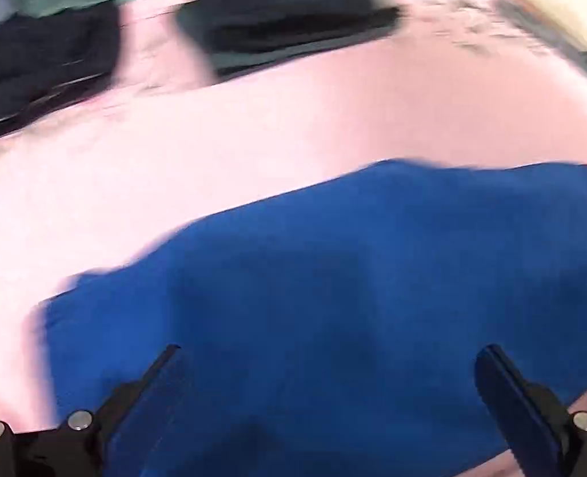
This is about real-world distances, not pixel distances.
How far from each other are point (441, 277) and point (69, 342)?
20.4 cm

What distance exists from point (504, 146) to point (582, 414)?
0.927ft

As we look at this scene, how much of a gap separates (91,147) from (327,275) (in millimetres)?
251

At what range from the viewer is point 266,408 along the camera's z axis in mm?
142

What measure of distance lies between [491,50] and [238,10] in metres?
0.335

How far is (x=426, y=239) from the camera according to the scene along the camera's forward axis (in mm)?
192

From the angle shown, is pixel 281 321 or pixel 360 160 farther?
pixel 360 160

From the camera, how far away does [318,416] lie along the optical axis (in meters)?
0.144

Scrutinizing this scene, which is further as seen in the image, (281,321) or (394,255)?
(394,255)

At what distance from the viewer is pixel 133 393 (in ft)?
0.258

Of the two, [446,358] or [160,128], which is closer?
[446,358]

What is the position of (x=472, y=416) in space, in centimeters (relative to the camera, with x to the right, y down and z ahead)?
(8.6, 8.8, 14.2)

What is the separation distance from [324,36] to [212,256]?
0.287 m

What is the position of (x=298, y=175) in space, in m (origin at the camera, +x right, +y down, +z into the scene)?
(0.003, -0.045, 0.254)

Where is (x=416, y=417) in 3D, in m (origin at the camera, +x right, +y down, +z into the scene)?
(0.057, 0.085, 0.144)

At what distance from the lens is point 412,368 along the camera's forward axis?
15.6 cm

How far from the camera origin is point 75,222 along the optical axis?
9.35 inches

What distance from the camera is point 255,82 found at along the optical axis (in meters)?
0.318

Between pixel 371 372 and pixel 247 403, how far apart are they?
2.35 inches

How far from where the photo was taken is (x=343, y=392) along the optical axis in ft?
0.492

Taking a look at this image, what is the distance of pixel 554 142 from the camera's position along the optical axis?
11.06 inches

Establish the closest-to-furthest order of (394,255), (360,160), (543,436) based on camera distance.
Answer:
(543,436) → (394,255) → (360,160)

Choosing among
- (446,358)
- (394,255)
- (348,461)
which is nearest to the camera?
(348,461)
